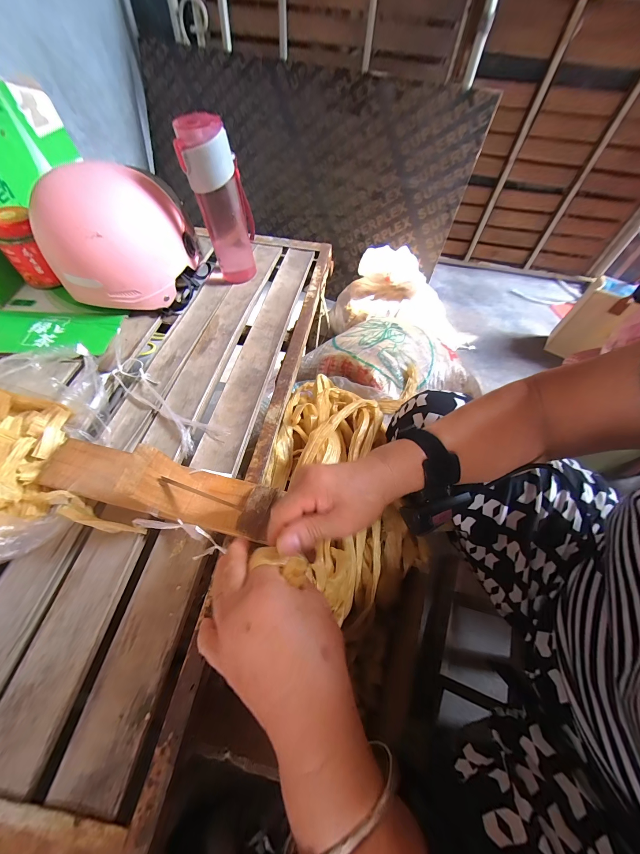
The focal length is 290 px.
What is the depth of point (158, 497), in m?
0.26
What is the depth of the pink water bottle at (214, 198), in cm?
48.2
